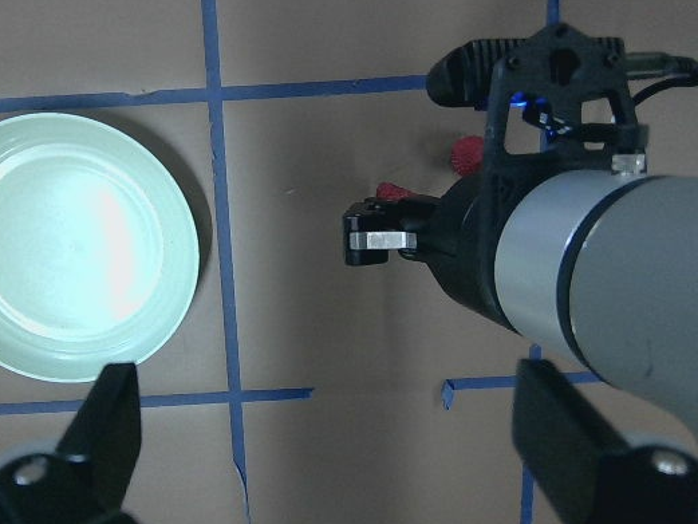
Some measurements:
**Question:** State the distance between the gripper fingertips and the plate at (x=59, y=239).
**Answer:** 35.4 centimeters

